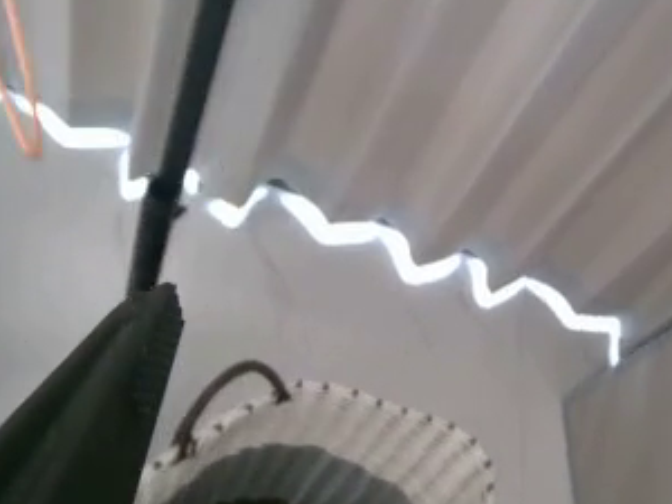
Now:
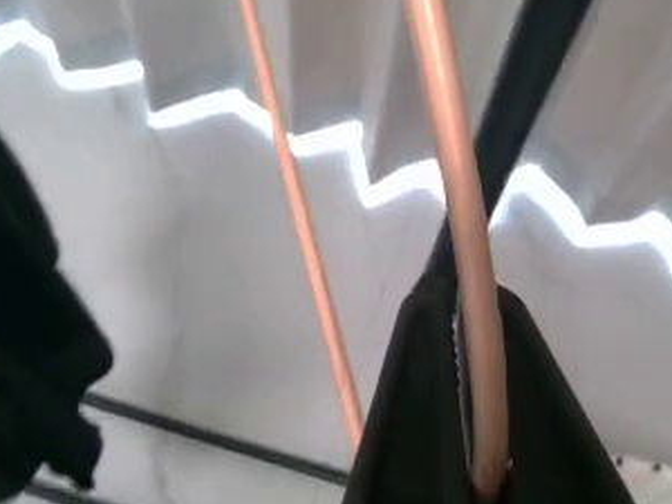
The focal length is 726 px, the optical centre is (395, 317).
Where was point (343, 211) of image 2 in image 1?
[104, 216]
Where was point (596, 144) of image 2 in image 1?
[332, 168]
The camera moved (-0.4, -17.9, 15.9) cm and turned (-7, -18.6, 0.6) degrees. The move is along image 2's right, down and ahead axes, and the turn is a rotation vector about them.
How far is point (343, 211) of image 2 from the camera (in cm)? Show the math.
Same point in image 1: (104, 216)
Lens distortion: small
Without the rotation = (104, 216) rotated by (7, 18.6, -0.6) degrees = (349, 135)
Parallax in y = 135 - 211 = -76 px
Pixels from centre = 135 - 317 = -182 px
Depth = (focal length · move down - pixels from centre · move ahead) / parallax = (726 · (-17.9) - (-182) · 15.9) / (-76) = (-12995.4 - (-2893.8)) / (-76) = -10101.6 / (-76) = 132.9 cm
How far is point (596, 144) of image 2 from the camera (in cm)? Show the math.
Same point in image 1: (332, 168)
Lens distortion: small
Without the rotation = (332, 168) rotated by (7, 18.6, -0.6) degrees = (571, 66)
Parallax in y = 66 - 144 = -78 px
Pixels from centre = 66 - 317 = -251 px
Depth = (focal length · move down - pixels from centre · move ahead) / parallax = (726 · (-17.9) - (-251) · 15.9) / (-78) = (-12995.4 - (-3990.9)) / (-78) = -9004.5 / (-78) = 115.4 cm
